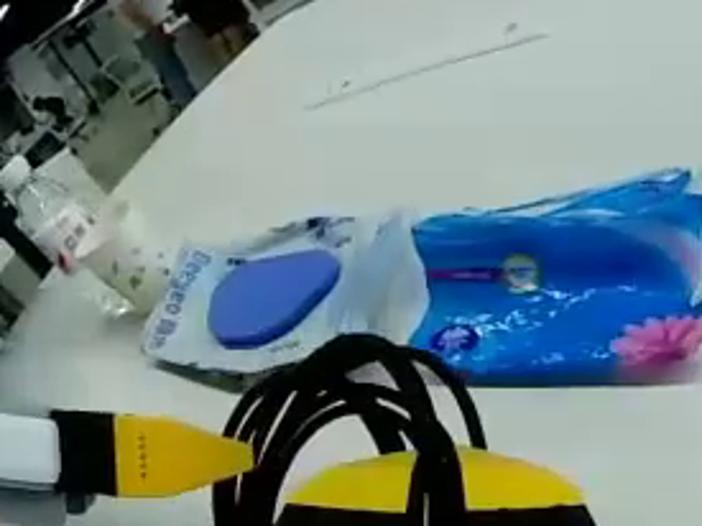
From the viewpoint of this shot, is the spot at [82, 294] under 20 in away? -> no
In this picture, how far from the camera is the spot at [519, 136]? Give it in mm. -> 335 mm
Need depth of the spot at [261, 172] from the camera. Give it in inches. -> 21 in
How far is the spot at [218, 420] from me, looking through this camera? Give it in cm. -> 30 cm
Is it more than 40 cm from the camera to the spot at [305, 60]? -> yes
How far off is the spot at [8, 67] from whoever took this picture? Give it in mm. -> 4805 mm
